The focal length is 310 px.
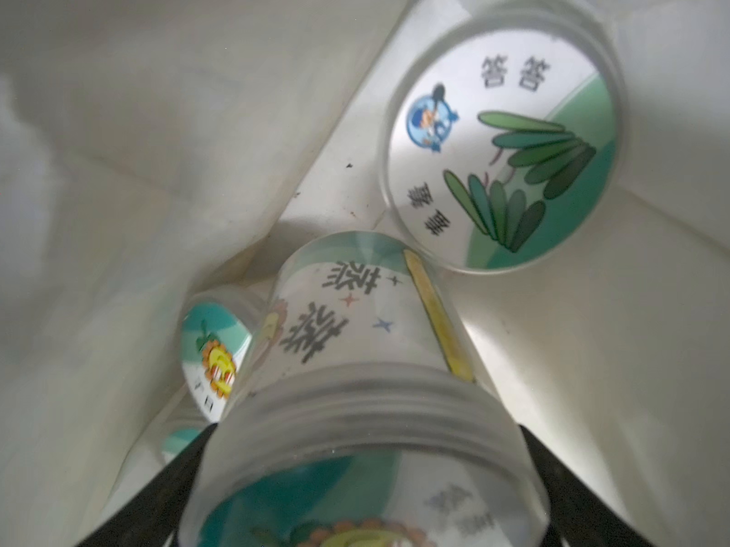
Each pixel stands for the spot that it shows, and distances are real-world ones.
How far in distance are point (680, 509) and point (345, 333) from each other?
0.601 ft

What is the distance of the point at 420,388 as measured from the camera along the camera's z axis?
63 millimetres

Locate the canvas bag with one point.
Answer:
(89,189)

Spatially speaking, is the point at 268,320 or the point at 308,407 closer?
the point at 308,407

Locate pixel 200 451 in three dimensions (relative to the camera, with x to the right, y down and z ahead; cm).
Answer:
(-4.2, 4.3, 8.1)

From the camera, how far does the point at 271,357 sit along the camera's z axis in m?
0.077

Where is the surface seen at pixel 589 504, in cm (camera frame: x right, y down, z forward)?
(4.7, 4.5, 6.4)

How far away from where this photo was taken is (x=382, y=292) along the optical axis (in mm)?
85

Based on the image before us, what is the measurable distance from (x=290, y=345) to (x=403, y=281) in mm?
36

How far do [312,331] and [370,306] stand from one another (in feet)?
0.051

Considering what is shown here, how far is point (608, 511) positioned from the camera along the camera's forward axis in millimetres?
62

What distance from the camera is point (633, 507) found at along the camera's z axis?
0.146 meters

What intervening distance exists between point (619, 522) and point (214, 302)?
6.13 inches

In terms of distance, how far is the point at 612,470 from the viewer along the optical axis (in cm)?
15.2

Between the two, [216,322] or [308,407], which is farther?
[216,322]

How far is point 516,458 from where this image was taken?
0.065m

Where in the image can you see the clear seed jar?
(354, 331)

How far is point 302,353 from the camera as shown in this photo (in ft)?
0.236

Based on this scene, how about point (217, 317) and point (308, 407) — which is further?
point (217, 317)
